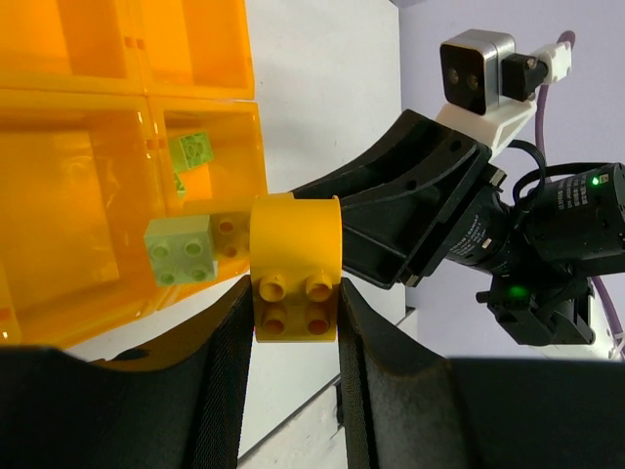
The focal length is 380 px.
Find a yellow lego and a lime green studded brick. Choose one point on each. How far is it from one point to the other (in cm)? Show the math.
Yellow lego: at (296, 234), depth ≈ 13.0 cm
Lime green studded brick: at (189, 150), depth ≈ 37.8 cm
Gap across the image ≈ 14.3 cm
Depth gap = 37.8 - 13.0 = 24.8 cm
Straight-line distance = √(gap across the image² + depth gap²) = √(14.3² + 24.8²) = 28.6 cm
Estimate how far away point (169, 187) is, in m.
0.295
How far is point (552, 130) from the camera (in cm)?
73.1
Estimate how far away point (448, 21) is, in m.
0.796
